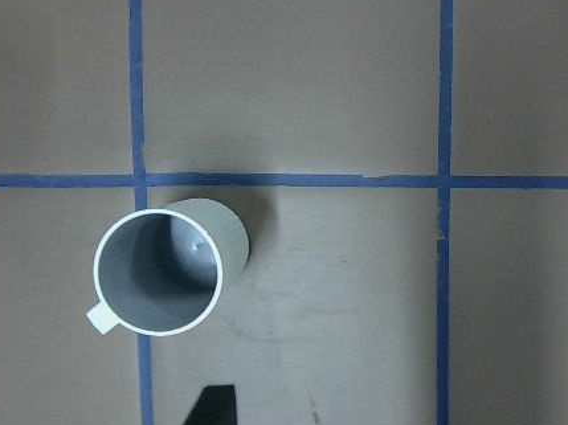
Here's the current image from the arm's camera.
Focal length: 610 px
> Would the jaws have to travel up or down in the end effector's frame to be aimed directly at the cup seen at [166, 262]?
Move down.
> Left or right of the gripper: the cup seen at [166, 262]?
The cup seen at [166, 262]? left.
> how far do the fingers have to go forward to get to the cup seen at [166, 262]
Approx. 328mm.
